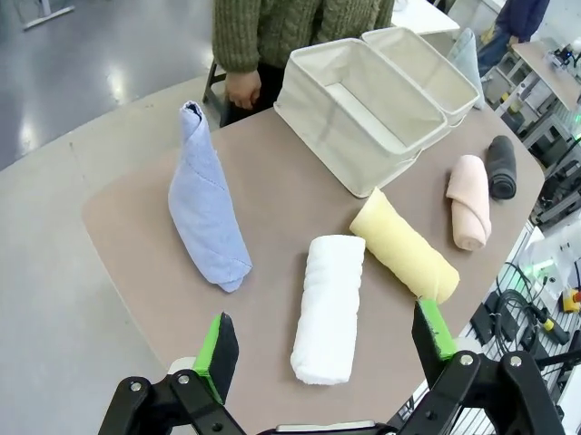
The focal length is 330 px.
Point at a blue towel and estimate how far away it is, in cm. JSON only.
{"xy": [198, 198], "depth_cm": 41.4}
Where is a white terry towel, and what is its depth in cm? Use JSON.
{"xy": [321, 358], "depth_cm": 40.5}
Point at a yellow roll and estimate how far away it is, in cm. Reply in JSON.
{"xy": [392, 240], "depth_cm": 51.2}
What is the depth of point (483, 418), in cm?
62.0
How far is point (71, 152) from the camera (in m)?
1.424
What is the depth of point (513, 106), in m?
2.036
